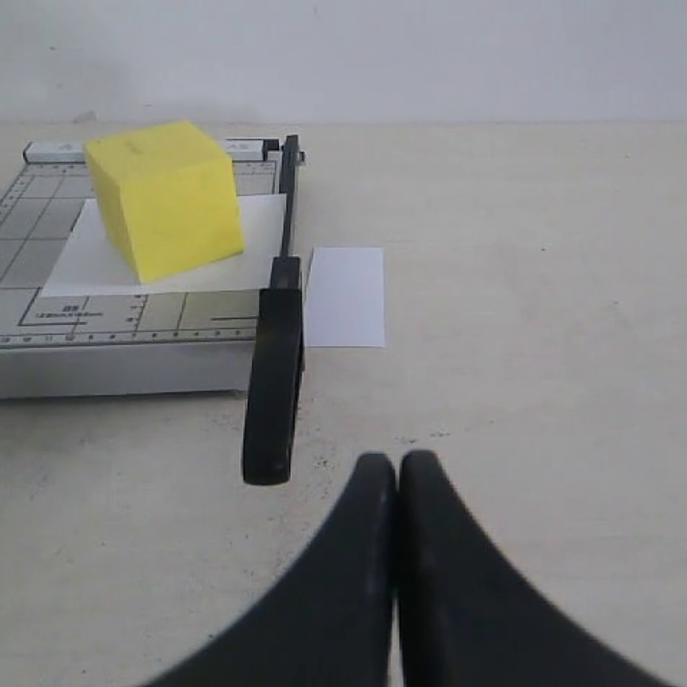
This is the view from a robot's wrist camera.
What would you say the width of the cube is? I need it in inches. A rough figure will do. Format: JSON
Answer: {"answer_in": 3}
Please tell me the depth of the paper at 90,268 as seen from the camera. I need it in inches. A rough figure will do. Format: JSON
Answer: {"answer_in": 16}
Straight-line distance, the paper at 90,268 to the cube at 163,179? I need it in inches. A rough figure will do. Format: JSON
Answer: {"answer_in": 3}
